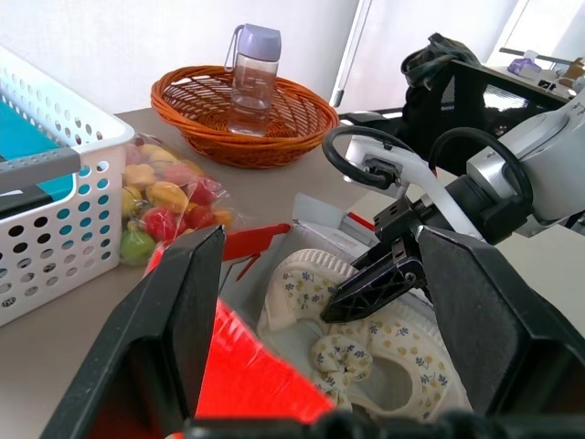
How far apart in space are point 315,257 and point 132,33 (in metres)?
0.658

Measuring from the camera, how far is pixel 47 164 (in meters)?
0.202

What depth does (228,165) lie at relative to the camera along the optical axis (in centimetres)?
49.0

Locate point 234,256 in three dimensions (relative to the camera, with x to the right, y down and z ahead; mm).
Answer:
(-40, 25, 249)

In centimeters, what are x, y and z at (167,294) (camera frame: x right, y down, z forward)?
(-2.3, 1.3, 6.6)

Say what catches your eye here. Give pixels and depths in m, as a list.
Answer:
- cream shoes (393, 351): 0.225 m

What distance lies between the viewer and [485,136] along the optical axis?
0.699 feet

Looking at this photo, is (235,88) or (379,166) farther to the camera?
(235,88)

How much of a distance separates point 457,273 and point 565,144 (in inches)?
6.21

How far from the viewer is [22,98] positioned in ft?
1.067

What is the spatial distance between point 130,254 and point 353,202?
0.294m

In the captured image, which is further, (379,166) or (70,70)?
(70,70)

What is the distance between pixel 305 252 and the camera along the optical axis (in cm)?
24.8

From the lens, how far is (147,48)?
28.13 inches

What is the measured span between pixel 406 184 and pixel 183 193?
22.3cm

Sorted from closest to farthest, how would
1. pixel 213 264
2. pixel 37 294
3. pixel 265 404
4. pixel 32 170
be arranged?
1. pixel 213 264
2. pixel 265 404
3. pixel 32 170
4. pixel 37 294

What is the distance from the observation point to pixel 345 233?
0.305 metres

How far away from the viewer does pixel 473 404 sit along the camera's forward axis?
7.2 cm
